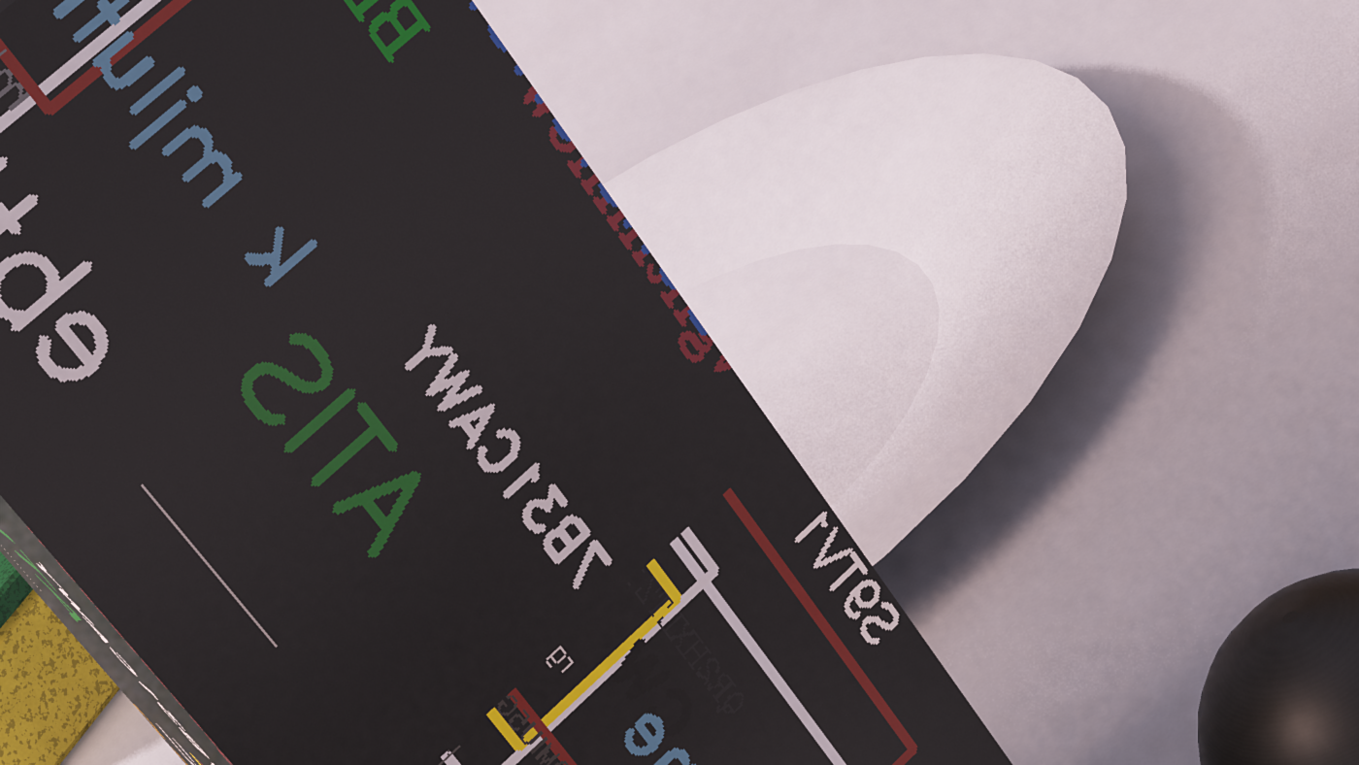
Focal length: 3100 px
Is the spot at x=1224, y=644 further away from the camera than the spot at x=1355, y=51? Yes or no? No.
Give me the range from the camera to the spot at x=414, y=90. Round it. 33 cm.
The spot at x=428, y=402 and the spot at x=1224, y=644: distance? Round it. 12 cm.
Would the spot at x=370, y=510 be farther from the viewpoint than the spot at x=1210, y=135? Yes or no? No.
